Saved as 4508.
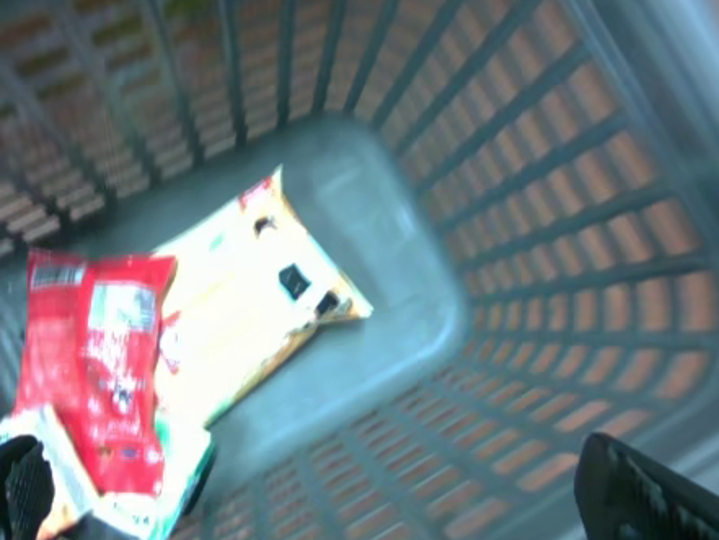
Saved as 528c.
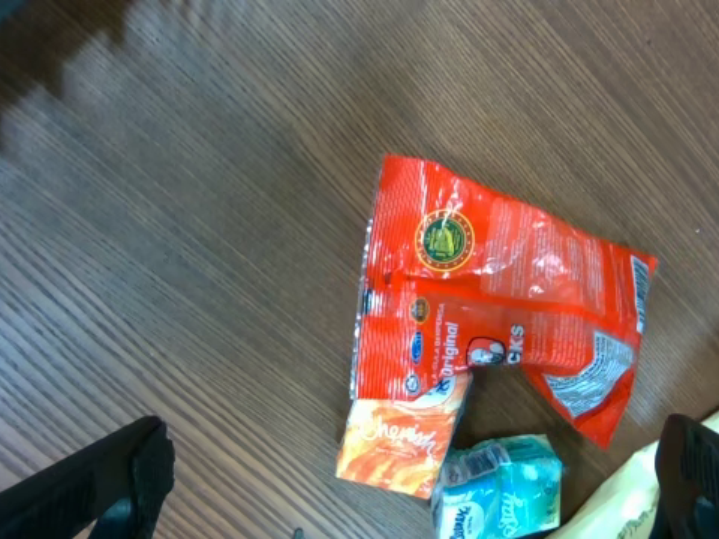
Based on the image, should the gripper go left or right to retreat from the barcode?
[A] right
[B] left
[B] left
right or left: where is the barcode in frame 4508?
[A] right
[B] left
[B] left
